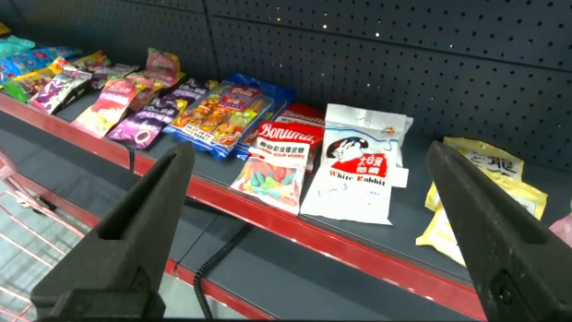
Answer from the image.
**Question:** Along the viewing direction, how far away is point (327,250) (inches)? Roughly is fine.
**Answer:** 19 inches

**Question:** Looking at this photo, what's the depth of point (235,227) (inches)? Roughly is fine.
**Answer:** 37 inches

**Question:** Which is the closer of the two, point (361,263) or point (205,145)?
**Answer:** point (361,263)

**Question:** Tell me how far into the scene point (45,54) sits, measured from the camera. (in inches) Roughly is fine.
**Answer:** 35 inches

**Question:** How far does the camera sit from point (142,129) (inches)? Roughly is fine.
**Answer:** 25 inches

**Question:** What's the camera depth reading for point (384,88) (inches)? Roughly is fine.
**Answer:** 23 inches

**Question:** How distant is point (327,250) from point (45,54) (inches)? Roughly is fine.
**Answer:** 39 inches

**Question:** Give me the direct distance from point (235,227) to point (384,88). (in inches) Roughly is fine.
**Answer:** 24 inches

